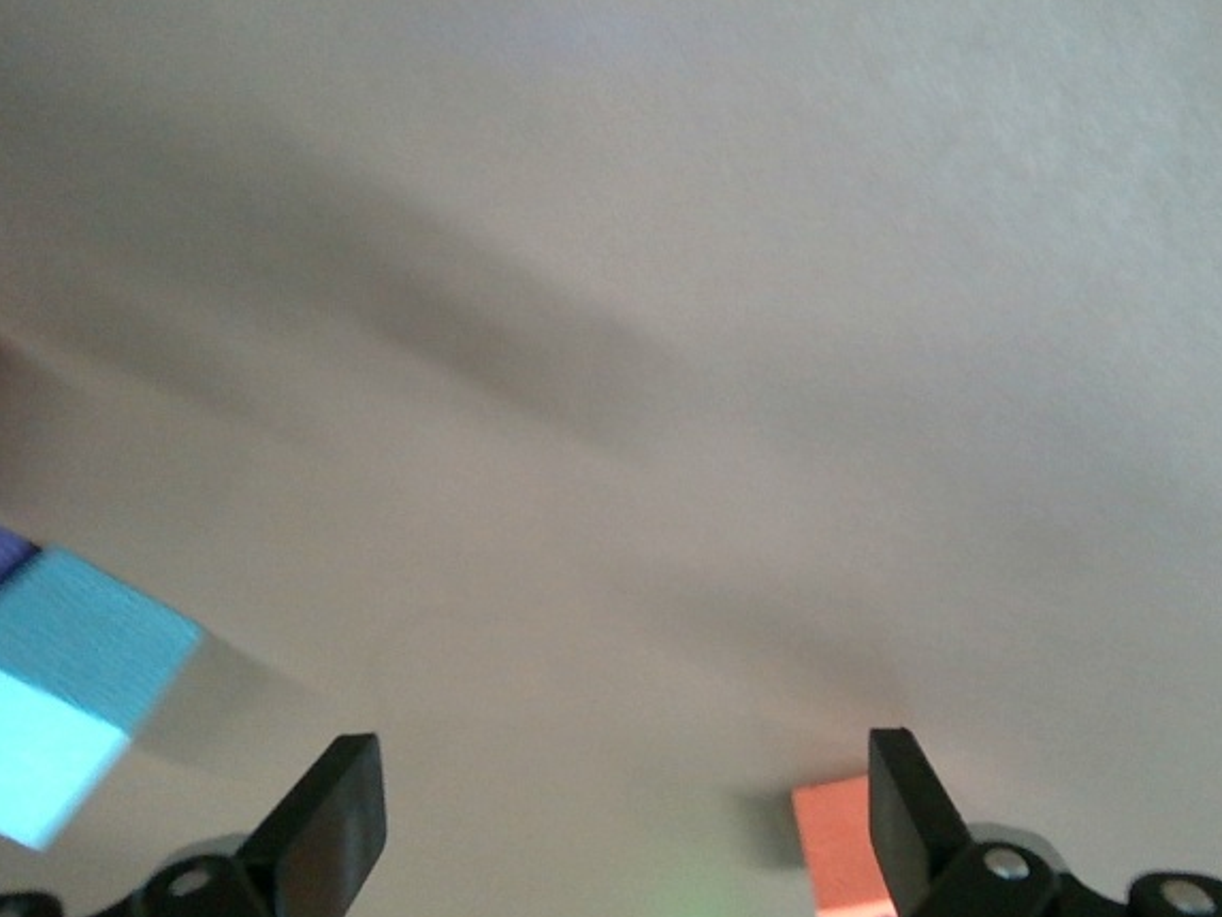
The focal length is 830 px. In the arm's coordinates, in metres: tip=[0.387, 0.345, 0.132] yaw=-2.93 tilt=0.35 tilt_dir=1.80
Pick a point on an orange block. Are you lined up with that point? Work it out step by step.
Orange block: at (832, 811)
Spot straight below the gripper: (644, 436)
Offset right in the image ≈ 0.077 m
Offset up in the image ≈ -0.176 m
Image right, in the arm's axes = (cos(yaw), sin(yaw)) = (cos(-2.93), sin(-2.93)) = (-0.978, -0.210)
Image up, in the arm's axes = (-sin(yaw), cos(yaw)) = (0.210, -0.978)
Move = offset right × image right + offset up × image up = 0.077 × (-0.978, -0.210) + (-0.176) × (0.210, -0.978) = (-0.112, 0.156) m
New position = tip + move = (0.387, 0.345) + (-0.112, 0.156) = (0.275, 0.501) m
Length of the move = √((-0.112)² + 0.156²) = 0.192 m
Lined up (within 0.02 m)? 0.192 ≥ 0.02, so no
